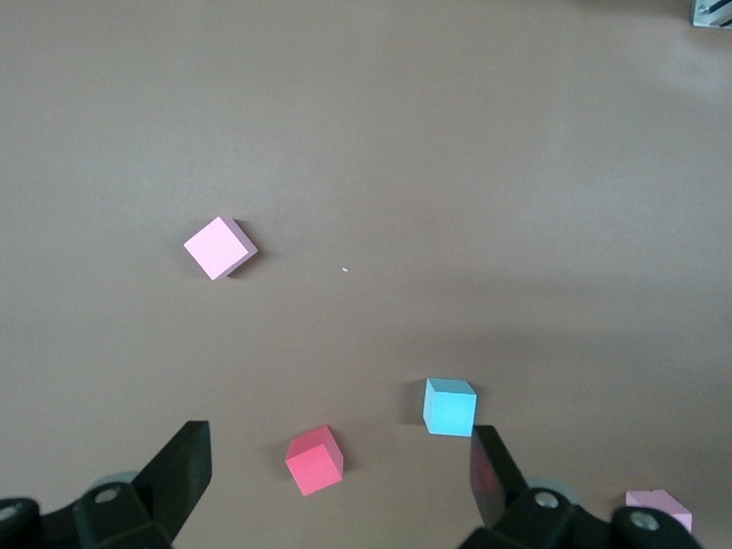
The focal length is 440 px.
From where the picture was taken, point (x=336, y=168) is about 62.7 cm away.
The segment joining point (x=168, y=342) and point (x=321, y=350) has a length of 22.5 cm.
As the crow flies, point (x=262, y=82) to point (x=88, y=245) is 33.8 cm.
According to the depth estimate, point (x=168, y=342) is 64.7 cm from the camera.
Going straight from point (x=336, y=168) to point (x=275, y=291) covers 19.6 cm.
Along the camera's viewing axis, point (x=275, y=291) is 64.3 cm out.
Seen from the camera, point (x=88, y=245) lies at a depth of 62.8 cm.
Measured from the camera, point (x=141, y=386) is 65.2 cm away.
